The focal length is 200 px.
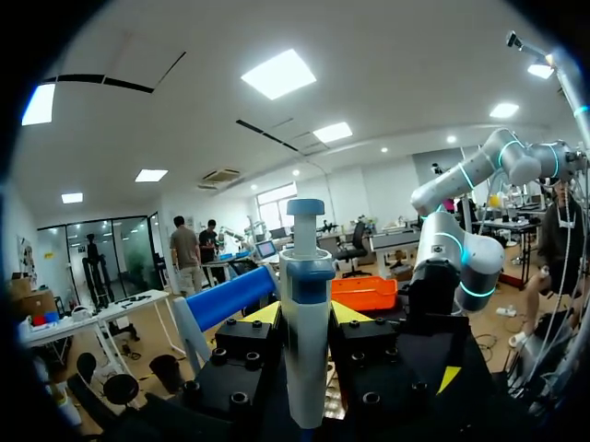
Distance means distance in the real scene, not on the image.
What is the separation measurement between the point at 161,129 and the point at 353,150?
371.1 cm

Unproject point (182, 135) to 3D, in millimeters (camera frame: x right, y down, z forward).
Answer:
(-1684, -1309, 2092)

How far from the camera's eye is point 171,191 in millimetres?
4144

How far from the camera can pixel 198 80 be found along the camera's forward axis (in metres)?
1.257

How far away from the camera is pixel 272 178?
501.9 cm

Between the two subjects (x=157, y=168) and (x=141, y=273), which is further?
(x=141, y=273)

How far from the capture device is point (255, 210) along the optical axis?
21.650 feet

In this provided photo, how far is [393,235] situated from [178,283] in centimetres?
475.2

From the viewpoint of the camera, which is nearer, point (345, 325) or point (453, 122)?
point (345, 325)

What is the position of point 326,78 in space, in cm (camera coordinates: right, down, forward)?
(25.4, -168.1, 167.9)

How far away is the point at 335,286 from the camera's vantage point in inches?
33.12

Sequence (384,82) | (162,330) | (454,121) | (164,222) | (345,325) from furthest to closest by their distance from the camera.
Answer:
(164,222), (454,121), (162,330), (384,82), (345,325)

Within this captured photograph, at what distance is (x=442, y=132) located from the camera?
305.0 centimetres

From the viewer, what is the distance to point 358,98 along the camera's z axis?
2.141 meters

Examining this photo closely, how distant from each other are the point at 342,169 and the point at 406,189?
1.907m

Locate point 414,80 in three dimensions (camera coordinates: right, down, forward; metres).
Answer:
(1.397, -1.897, 1.623)

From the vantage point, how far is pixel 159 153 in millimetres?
2278

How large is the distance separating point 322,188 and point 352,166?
111.1 centimetres

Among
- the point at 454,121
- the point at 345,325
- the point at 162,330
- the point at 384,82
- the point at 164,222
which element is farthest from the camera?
the point at 164,222

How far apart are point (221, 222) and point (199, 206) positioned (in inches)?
33.19

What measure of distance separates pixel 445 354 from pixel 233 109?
8.817 feet

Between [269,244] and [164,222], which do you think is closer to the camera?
[269,244]

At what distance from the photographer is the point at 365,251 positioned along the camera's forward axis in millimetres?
3173
